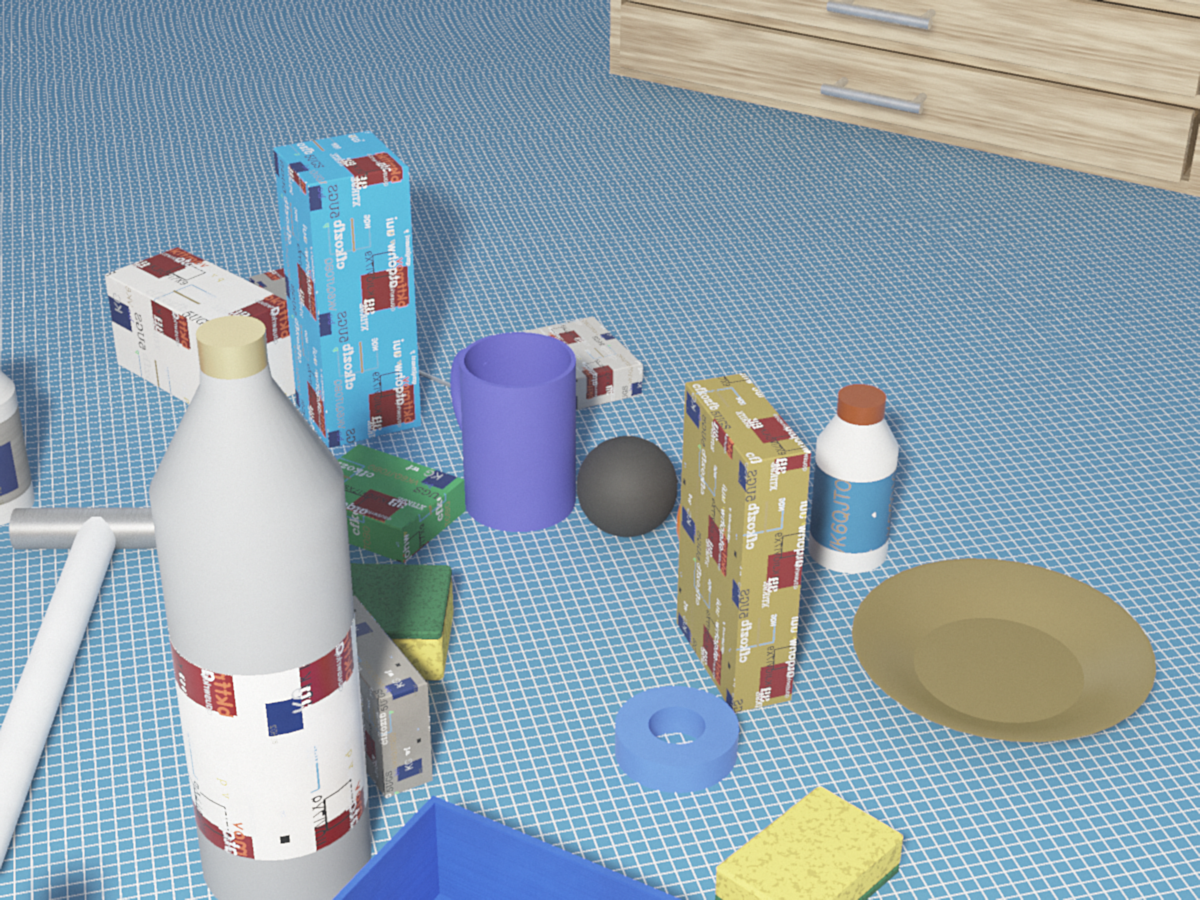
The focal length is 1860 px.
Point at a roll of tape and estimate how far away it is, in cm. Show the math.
Position in the image: (671, 758)
Endpoints: (615, 739), (737, 739)
Apparent size = 737 - 615 = 122 px
Physical size ≈ 6.7 cm
Depth = focal length · physical size / apparent size = 1860 · 6.7 / 122 = 102.1 cm
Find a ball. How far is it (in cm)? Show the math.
Position in the image: (627, 486)
Endpoints: (627, 435), (627, 536)
Apparent size = 536 - 435 = 101 px
Physical size ≈ 6.5 cm
Depth = focal length · physical size / apparent size = 1860 · 6.5 / 101 = 119.7 cm
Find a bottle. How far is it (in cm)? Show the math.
Position in the image: (262, 631)
Endpoints: (167, 616), (352, 602)
Apparent size = √((352 - 167)² + (616 - 602)²) = 186 px
Physical size ≈ 8.5 cm
Depth = focal length · physical size / apparent size = 1860 · 8.5 / 186 = 85.0 cm
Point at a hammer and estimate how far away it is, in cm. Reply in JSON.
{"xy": [58, 630], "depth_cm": 109.9}
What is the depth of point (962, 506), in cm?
126.6
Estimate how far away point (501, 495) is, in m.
1.222
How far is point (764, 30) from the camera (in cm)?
185.0
